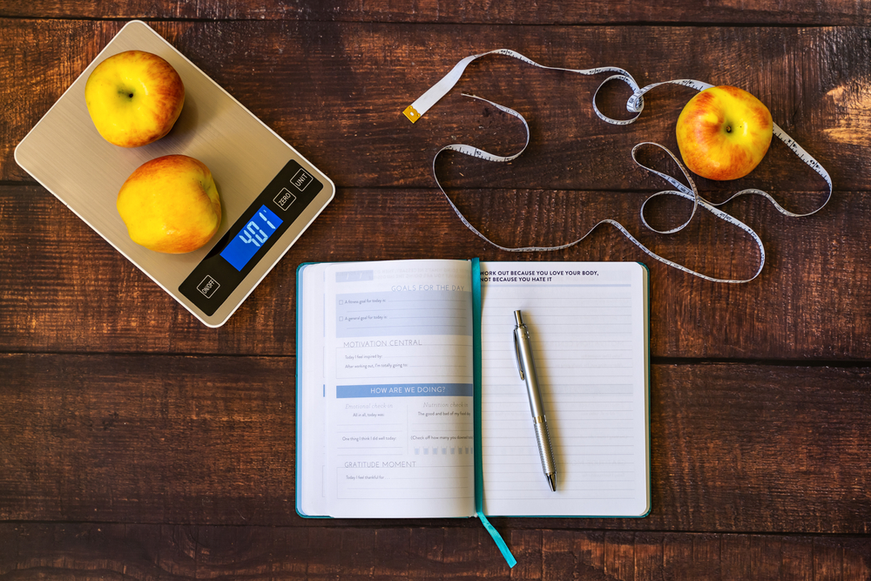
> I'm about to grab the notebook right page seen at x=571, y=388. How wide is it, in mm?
133 mm
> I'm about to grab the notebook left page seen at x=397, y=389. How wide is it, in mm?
118 mm
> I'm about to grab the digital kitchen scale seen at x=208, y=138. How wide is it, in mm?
155 mm
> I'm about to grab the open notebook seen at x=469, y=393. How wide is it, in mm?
277 mm
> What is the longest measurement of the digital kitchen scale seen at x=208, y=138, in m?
0.222 m
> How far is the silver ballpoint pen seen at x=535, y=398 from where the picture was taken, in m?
0.562 m
